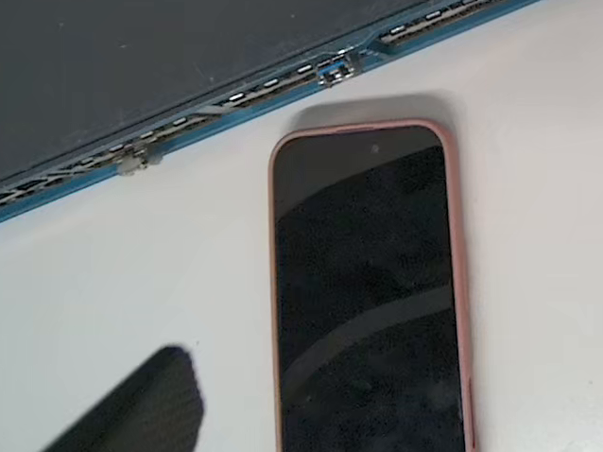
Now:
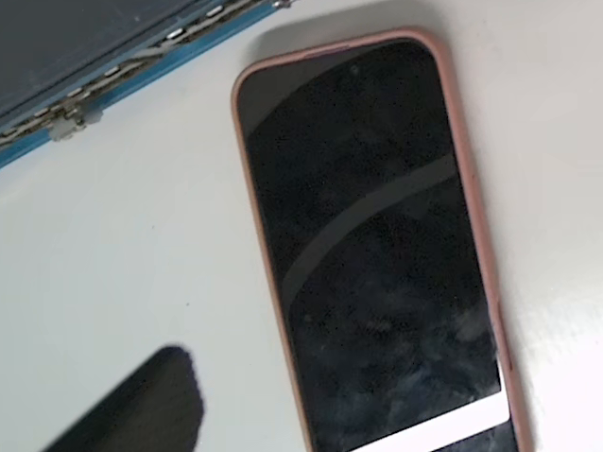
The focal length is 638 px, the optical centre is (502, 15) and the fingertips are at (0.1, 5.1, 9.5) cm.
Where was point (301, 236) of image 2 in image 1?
[307, 292]
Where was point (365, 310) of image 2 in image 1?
[351, 368]
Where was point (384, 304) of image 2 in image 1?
[369, 364]
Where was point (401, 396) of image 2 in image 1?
out of view
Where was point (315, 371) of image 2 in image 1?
[298, 421]
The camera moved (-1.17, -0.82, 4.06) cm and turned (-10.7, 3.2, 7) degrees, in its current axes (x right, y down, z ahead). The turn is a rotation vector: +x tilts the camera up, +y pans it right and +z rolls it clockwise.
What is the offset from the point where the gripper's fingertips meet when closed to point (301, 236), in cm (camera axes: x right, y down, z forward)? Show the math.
Match in image 1: (307, 292)
Lens distortion: small, but non-square pixels can throw off triangulation
Estimated depth ≈ 21.3 cm
Right of the camera ≈ -6.7 cm
Down from the camera ≈ 6.9 cm
From the fingertips = (right, down, depth) - fingertips = (-6.7, 6.9, 21.3) - (0.1, 5.1, 9.5) = (-6.8, 1.8, 11.8) cm
If I closed now, would that point be between the fingertips? no
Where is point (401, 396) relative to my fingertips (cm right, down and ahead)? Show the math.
Match in image 1: out of view, so can't triangulate
Estimated depth ≈ 21.1 cm
Right of the camera ≈ -3.4 cm
Down from the camera ≈ 11.8 cm
From the fingertips = (right, down, depth) - fingertips = (-3.4, 11.8, 21.1) - (0.1, 5.1, 9.5) = (-3.5, 6.7, 11.6) cm
If I closed now, would that point be between the fingertips? no
